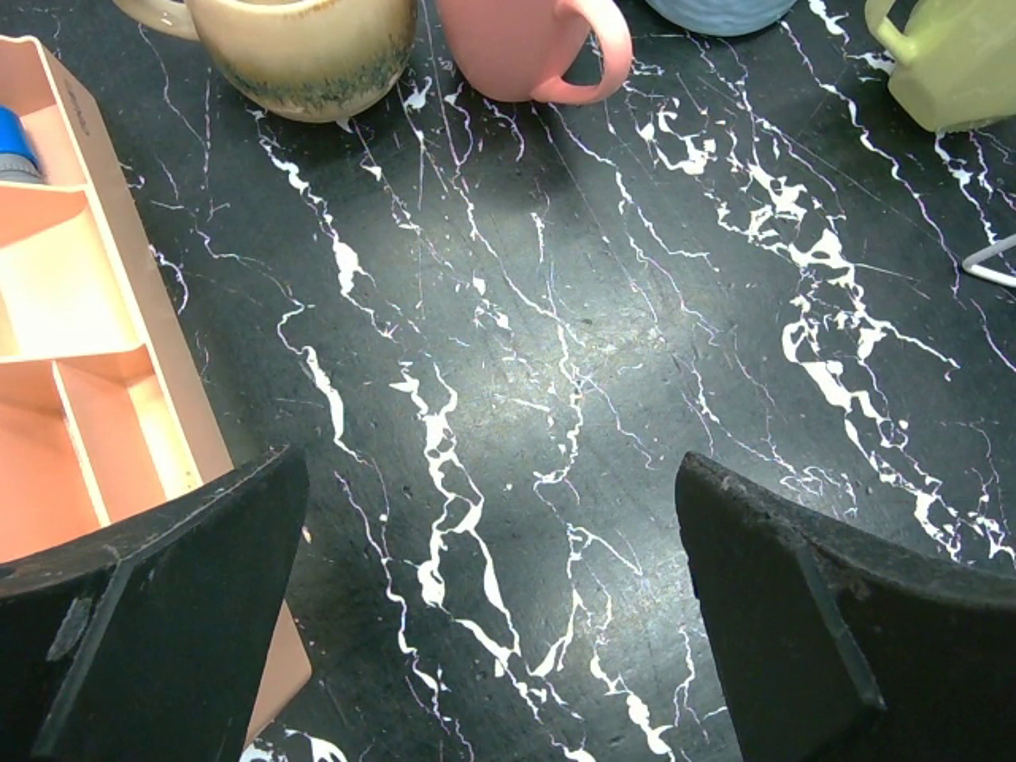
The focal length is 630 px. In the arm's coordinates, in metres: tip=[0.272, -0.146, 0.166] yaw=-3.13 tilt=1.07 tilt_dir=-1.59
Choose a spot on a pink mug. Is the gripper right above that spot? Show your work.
Pink mug: pixel (513, 46)
Spot straight below the gripper: (481, 486)
Offset right in the image ≈ 0.012 m
Offset up in the image ≈ 0.190 m
Image right, in the arm's axes = (cos(yaw), sin(yaw)) = (cos(-3.13), sin(-3.13)) = (-1.000, -0.012)
Image up, in the arm's axes = (-sin(yaw), cos(yaw)) = (0.012, -1.000)
Move = offset right × image right + offset up × image up = 0.012 × (-1.000, -0.012) + 0.190 × (0.012, -1.000) = (-0.010, -0.190) m
New position = tip + move = (0.272, -0.146) + (-0.010, -0.190) = (0.262, -0.336) m
Distance to move = √((-0.010)² + (-0.190)²) = 0.190 m
Lined up (within 0.02 m)? 0.190 ≥ 0.02, so no
